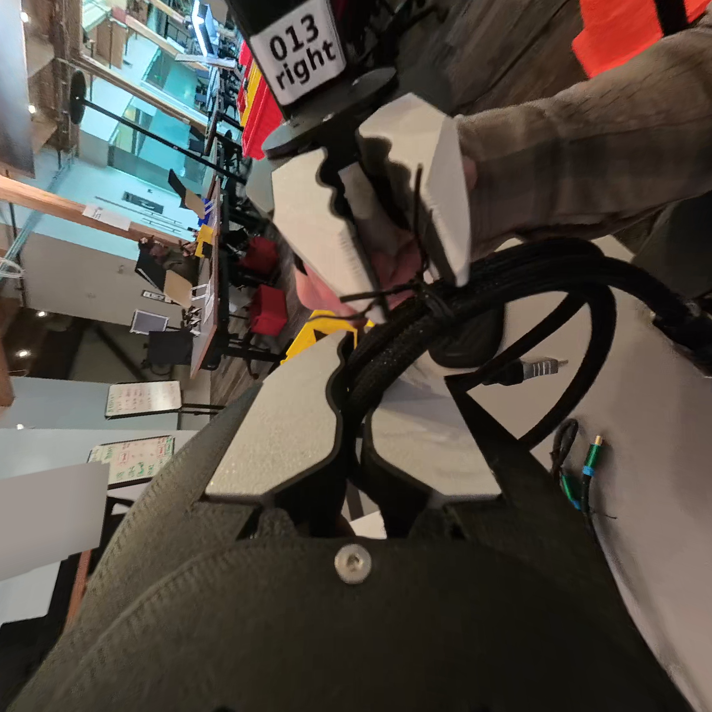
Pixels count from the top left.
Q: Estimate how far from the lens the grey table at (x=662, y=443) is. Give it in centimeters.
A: 28.7 cm
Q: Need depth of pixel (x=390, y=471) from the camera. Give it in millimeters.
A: 68 mm
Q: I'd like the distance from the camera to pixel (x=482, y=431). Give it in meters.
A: 0.077 m
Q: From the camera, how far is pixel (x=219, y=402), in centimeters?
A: 464.2 cm
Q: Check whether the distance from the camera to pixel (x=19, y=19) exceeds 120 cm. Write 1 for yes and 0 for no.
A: 1
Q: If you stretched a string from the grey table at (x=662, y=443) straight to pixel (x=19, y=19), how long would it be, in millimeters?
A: 4887 mm
